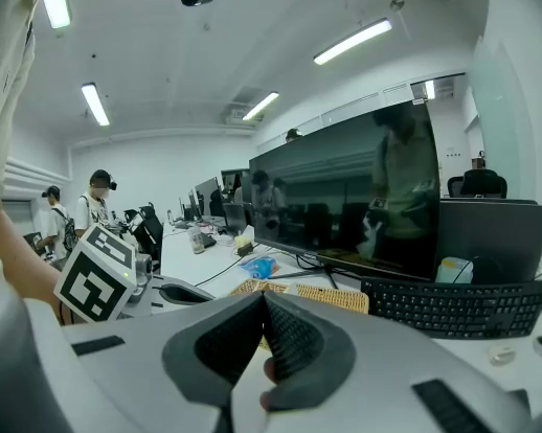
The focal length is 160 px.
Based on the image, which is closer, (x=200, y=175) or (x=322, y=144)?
(x=322, y=144)

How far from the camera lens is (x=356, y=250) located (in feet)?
1.163

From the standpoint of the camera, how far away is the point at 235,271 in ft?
2.155

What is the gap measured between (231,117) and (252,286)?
4415 mm

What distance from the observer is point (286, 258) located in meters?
0.719

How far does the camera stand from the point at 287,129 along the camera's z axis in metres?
3.519

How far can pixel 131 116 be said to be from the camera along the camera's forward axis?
2.561 metres

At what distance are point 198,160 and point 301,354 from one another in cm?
446.9

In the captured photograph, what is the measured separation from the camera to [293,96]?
9.960ft

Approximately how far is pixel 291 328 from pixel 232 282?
1.825 ft

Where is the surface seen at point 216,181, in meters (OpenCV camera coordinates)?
(-0.370, -0.236, 1.013)

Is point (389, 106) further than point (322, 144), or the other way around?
point (322, 144)

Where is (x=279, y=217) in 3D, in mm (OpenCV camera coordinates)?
(32, 2, 560)

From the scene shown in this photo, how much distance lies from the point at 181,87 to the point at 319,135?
12.101 feet

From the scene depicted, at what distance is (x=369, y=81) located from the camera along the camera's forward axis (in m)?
1.854

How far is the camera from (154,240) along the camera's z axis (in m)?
1.911

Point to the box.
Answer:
(335, 302)

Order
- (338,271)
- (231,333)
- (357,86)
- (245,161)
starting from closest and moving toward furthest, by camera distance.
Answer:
(231,333) → (338,271) → (357,86) → (245,161)
